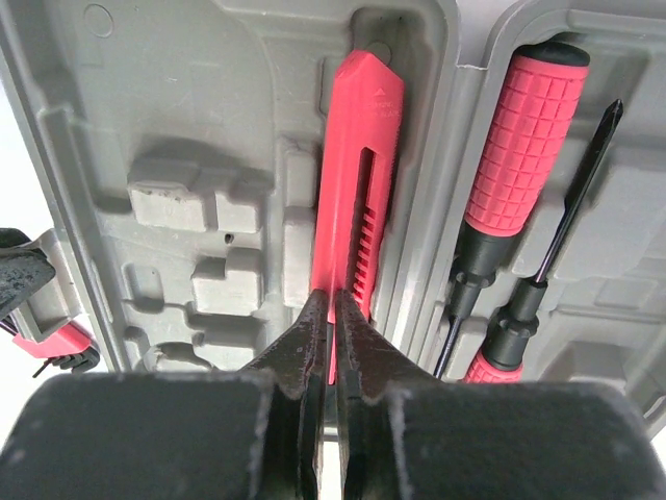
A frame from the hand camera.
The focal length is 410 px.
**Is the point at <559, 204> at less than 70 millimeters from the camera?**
no

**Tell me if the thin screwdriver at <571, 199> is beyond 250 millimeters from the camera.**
no

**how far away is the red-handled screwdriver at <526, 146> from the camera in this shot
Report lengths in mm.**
112 millimeters

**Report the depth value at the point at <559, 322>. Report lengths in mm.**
171 millimeters

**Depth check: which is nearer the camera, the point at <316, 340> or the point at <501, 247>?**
the point at <316, 340>

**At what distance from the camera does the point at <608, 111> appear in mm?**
117 millimeters

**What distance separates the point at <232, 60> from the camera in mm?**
122 millimeters

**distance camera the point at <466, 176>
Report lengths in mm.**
121 millimeters

